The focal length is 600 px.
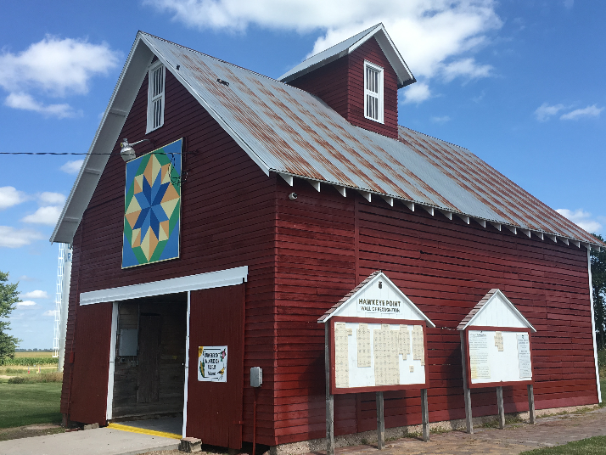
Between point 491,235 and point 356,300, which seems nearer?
point 356,300

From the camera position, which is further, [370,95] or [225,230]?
[370,95]

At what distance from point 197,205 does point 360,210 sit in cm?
358

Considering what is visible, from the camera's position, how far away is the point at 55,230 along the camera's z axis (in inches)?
718

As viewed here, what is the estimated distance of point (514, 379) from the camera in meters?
14.4

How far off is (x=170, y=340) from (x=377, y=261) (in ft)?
24.3

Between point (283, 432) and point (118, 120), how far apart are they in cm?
1019

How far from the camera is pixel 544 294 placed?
56.4 feet

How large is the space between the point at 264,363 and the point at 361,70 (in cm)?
1077

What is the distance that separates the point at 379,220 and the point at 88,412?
9.17 m

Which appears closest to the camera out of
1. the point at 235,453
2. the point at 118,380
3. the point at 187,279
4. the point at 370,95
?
the point at 235,453

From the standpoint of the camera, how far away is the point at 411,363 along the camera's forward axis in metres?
11.9

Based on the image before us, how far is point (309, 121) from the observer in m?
15.6

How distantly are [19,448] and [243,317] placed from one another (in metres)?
5.38

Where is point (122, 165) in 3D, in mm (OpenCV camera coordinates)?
(-4773, -1629, 16353)

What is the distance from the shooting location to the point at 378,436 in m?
11.2

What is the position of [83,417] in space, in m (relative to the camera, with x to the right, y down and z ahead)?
(-5.72, 4.96, 15.97)

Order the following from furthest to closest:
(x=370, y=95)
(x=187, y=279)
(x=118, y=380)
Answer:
(x=370, y=95) > (x=118, y=380) > (x=187, y=279)

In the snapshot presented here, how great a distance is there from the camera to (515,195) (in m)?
19.8

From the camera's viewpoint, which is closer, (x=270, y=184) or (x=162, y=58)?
(x=270, y=184)

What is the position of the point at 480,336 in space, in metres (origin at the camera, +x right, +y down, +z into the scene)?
(4.13, 2.53, 13.79)

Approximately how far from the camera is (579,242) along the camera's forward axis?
1848 cm

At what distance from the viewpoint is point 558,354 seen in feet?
56.5
